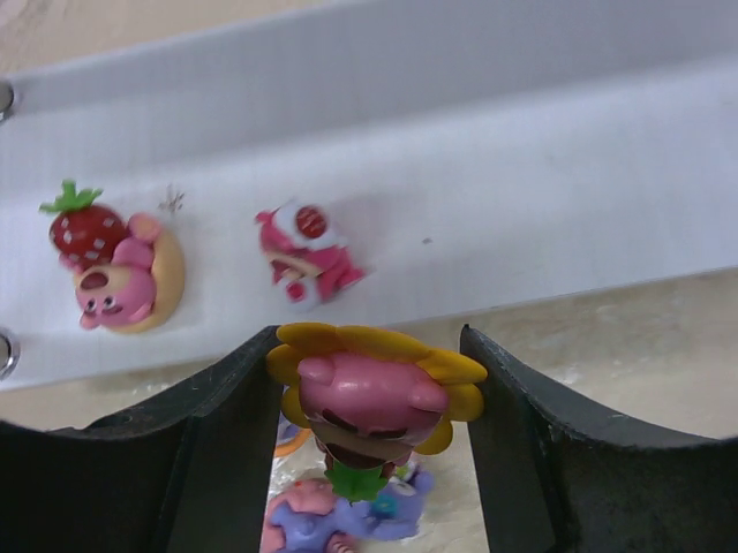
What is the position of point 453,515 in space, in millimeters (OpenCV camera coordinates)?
(45, 139, 270)

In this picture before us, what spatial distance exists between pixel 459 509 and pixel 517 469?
21.1 centimetres

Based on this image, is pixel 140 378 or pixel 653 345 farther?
pixel 140 378

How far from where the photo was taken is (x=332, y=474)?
128 millimetres

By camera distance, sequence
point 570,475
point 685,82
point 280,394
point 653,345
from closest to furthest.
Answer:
point 570,475, point 280,394, point 685,82, point 653,345

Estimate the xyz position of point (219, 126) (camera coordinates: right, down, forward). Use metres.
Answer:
(-0.092, -0.092, 0.262)

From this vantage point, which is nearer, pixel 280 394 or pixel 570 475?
pixel 570 475

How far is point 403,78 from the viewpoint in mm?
254

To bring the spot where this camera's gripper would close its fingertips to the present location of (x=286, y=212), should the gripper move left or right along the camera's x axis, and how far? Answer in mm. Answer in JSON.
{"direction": "left", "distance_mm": 36}

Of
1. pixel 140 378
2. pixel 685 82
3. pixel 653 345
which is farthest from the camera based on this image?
pixel 140 378

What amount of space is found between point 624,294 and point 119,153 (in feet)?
1.050

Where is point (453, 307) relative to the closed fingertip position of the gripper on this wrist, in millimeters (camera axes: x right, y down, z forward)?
(39, -6, 78)

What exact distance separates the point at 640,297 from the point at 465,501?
166mm

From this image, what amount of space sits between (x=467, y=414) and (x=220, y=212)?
19.1 centimetres

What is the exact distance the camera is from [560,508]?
0.066 m

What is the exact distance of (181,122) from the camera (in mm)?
266

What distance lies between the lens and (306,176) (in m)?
0.250

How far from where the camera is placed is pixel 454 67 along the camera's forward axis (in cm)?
25.2

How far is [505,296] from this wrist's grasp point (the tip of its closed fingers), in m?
0.101

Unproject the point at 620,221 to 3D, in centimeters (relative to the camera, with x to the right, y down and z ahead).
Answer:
(12.2, -3.1, 22.6)

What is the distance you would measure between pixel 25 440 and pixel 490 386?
8.8cm

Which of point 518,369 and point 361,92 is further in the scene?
point 361,92

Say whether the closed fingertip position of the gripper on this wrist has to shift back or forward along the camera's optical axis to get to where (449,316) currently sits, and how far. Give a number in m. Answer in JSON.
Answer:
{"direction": "forward", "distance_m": 0.080}

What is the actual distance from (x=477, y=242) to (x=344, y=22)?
0.506 ft

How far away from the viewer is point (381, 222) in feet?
0.789

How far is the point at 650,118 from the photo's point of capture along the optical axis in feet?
0.767

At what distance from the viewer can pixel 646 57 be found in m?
0.240
